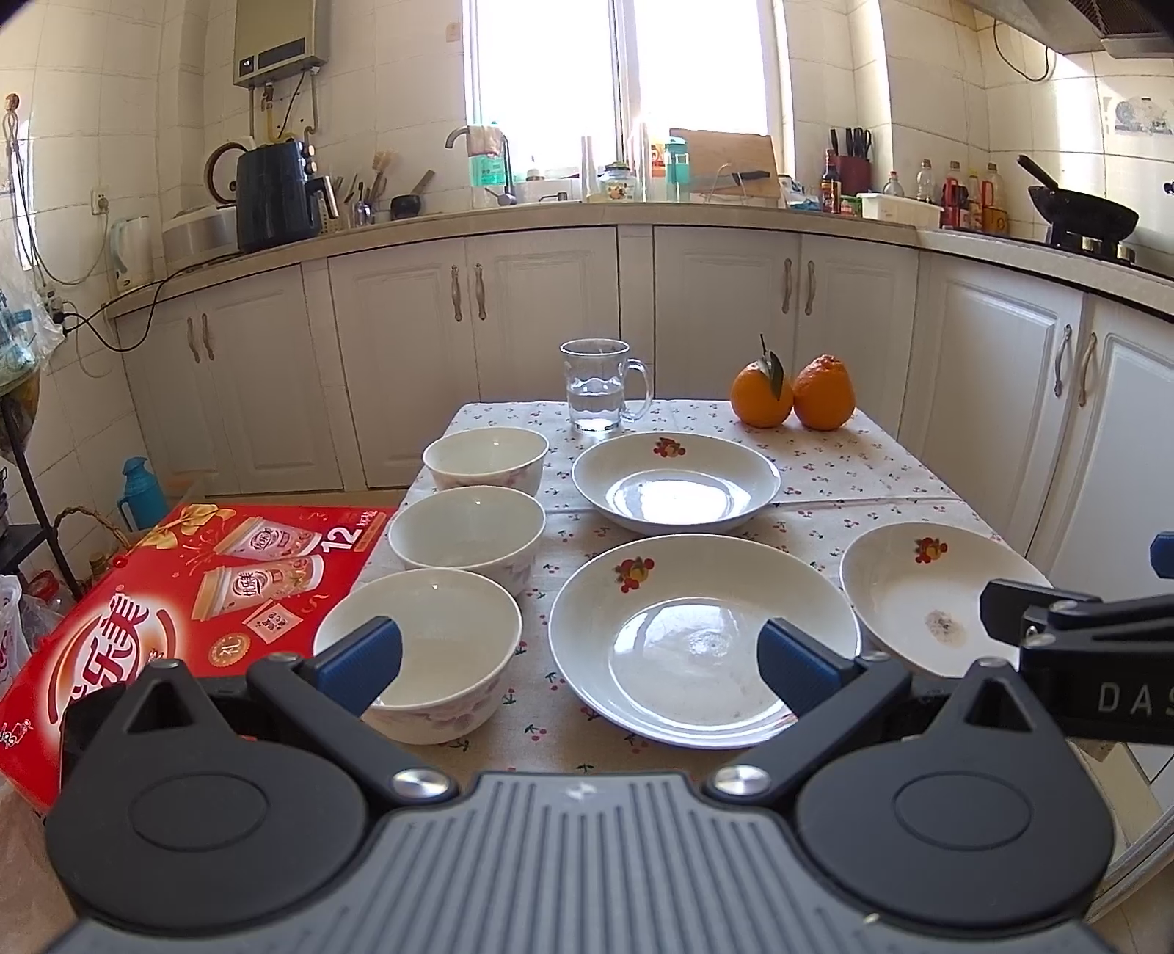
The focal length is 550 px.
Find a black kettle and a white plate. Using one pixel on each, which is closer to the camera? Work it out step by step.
Black kettle: pixel (279, 180), depth ≈ 112.3 cm
White plate: pixel (650, 481), depth ≈ 52.0 cm
Compare the depths: 52.0 < 112.3
Answer: white plate
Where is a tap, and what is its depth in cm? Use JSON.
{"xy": [462, 130], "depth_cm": 130.9}
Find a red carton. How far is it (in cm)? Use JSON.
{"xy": [221, 588], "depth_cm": 42.6}
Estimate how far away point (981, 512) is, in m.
1.056
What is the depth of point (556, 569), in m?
0.408
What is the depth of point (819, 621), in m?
0.309
